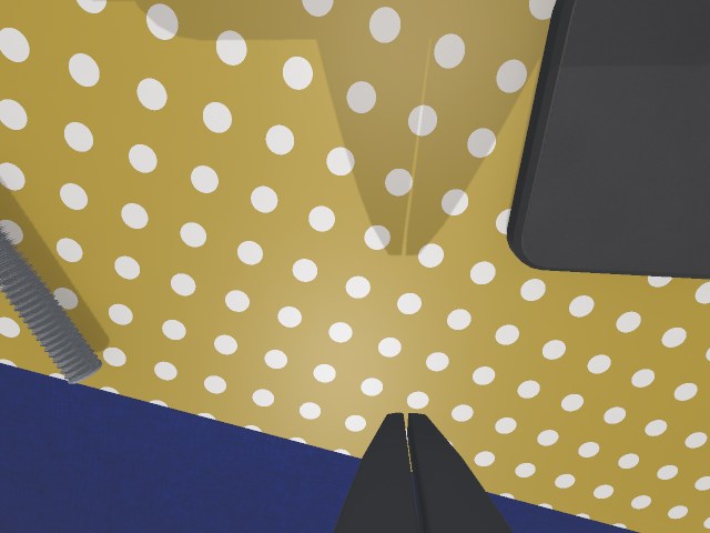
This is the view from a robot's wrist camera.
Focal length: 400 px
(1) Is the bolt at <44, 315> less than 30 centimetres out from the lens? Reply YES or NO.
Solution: YES
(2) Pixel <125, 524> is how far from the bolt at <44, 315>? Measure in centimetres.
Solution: 184.7 centimetres
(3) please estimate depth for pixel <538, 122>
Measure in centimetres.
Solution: 9.4 centimetres
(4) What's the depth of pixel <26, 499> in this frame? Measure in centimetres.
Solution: 144.8 centimetres
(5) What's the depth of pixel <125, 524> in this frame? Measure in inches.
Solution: 58.9 inches
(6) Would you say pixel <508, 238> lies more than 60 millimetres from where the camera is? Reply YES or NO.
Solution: YES
